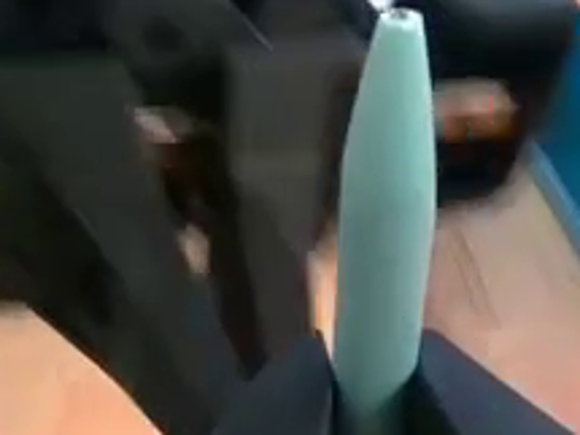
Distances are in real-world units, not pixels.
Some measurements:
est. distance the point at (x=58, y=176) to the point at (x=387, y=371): 2.8 inches
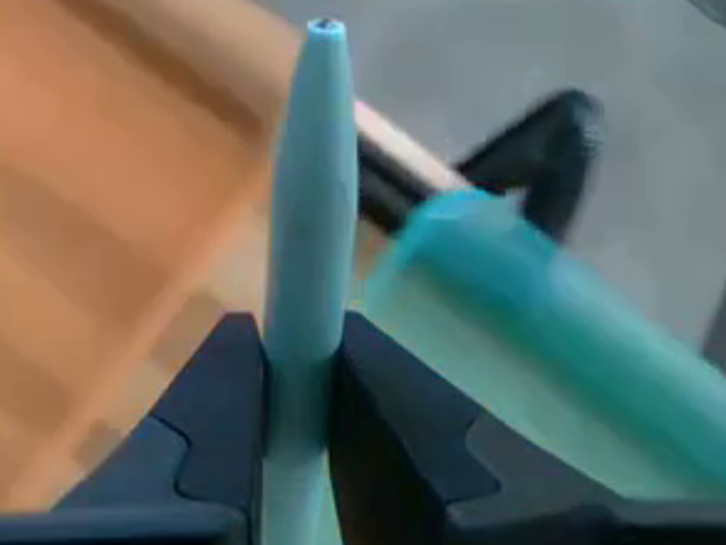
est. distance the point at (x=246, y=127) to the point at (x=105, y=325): 3.8 inches
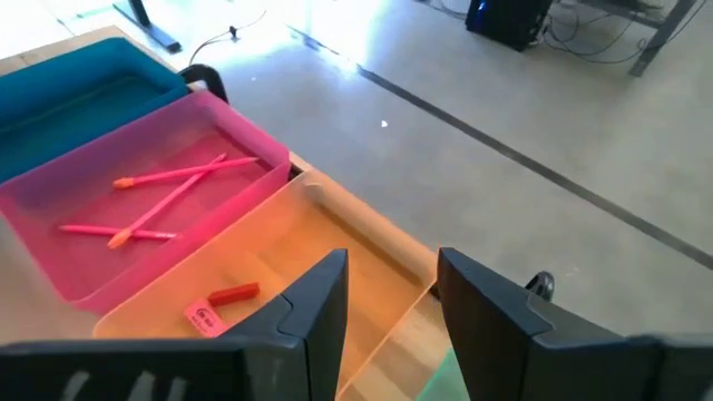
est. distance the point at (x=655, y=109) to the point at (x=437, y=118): 55.2 inches
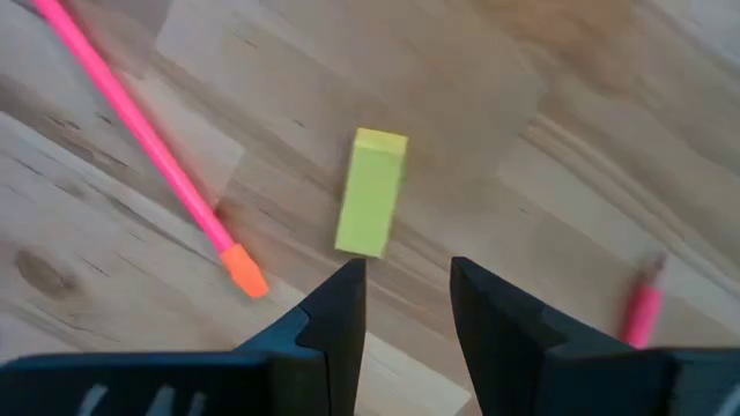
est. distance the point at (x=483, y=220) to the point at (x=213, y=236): 4.5 inches
